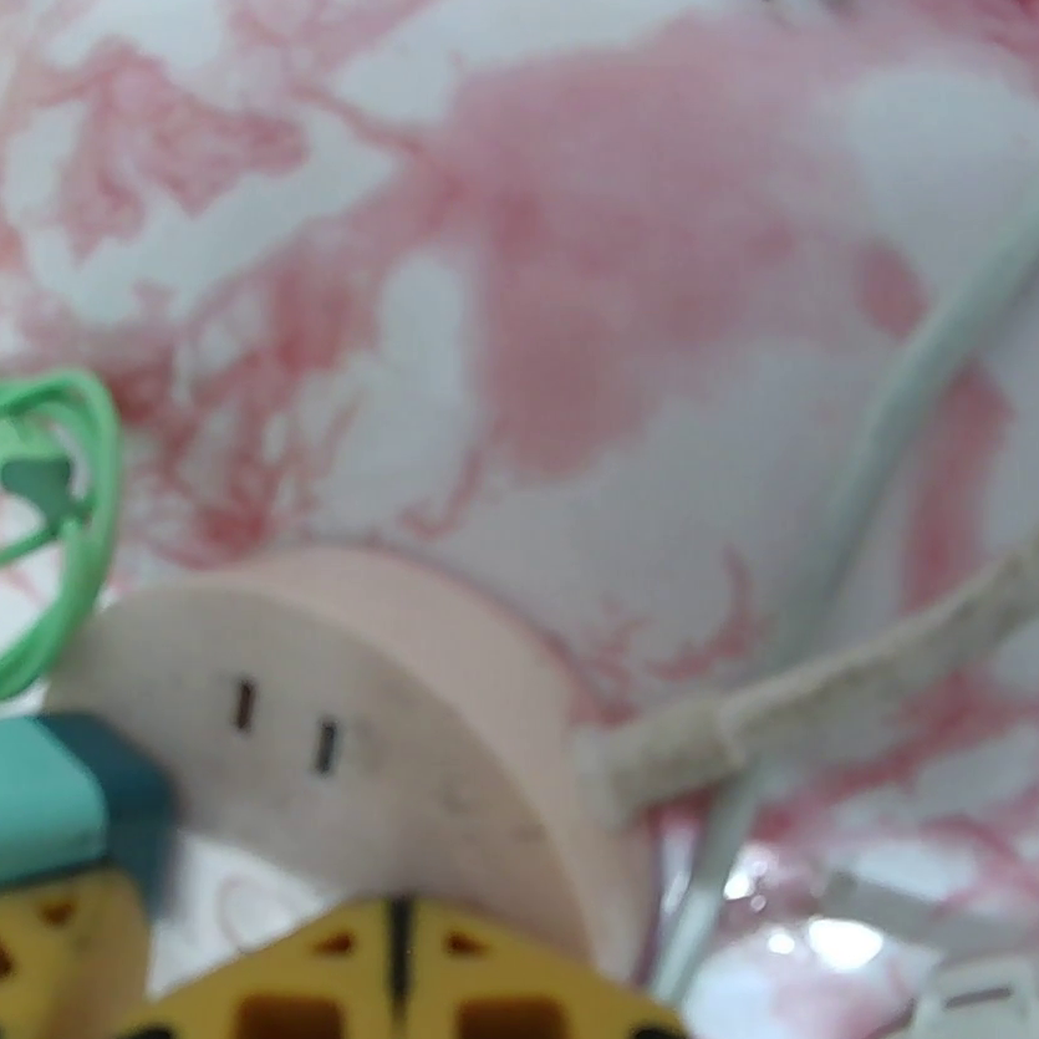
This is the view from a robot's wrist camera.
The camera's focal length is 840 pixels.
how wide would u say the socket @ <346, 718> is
roughly 4.4 cm

